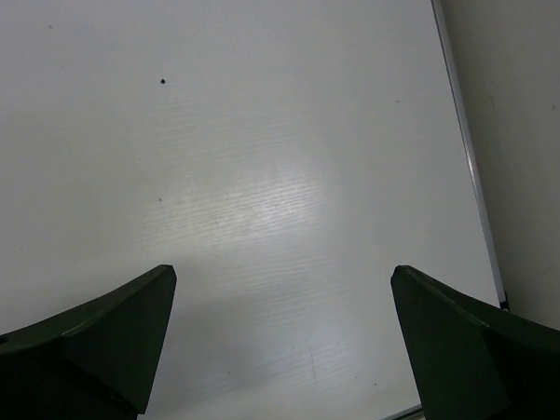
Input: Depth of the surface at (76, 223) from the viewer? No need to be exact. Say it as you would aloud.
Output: eleven inches
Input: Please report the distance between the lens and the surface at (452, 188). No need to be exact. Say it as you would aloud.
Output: fifteen inches
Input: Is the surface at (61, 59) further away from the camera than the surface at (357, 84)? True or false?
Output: false
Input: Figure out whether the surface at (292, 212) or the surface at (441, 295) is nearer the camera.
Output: the surface at (441, 295)
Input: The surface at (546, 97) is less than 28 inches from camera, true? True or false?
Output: true
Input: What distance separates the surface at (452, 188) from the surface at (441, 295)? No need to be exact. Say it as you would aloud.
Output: twelve inches
